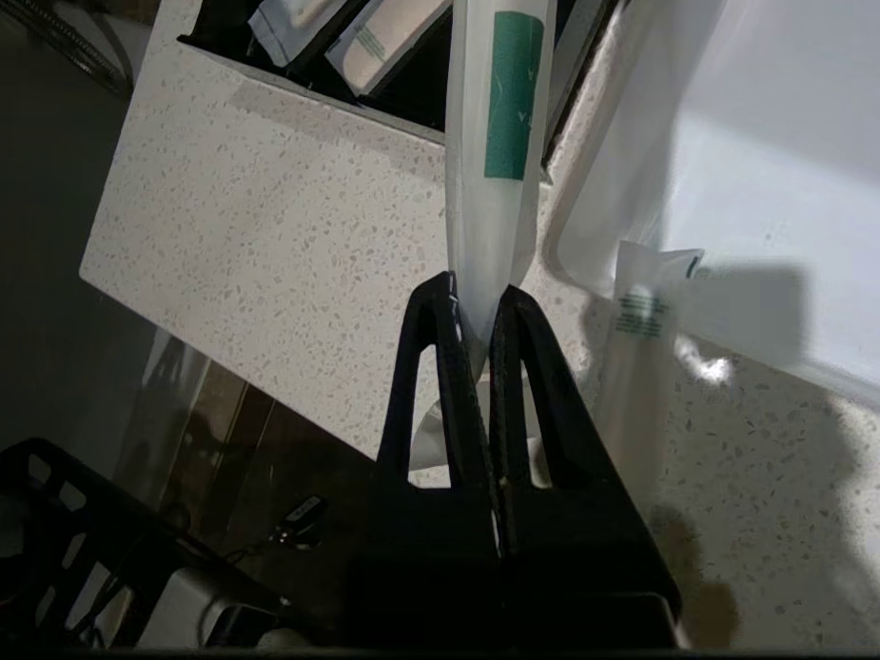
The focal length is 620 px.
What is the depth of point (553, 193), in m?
0.30
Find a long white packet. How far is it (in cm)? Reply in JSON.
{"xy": [651, 273], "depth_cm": 27.1}
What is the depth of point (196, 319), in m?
0.40
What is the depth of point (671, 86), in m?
0.29
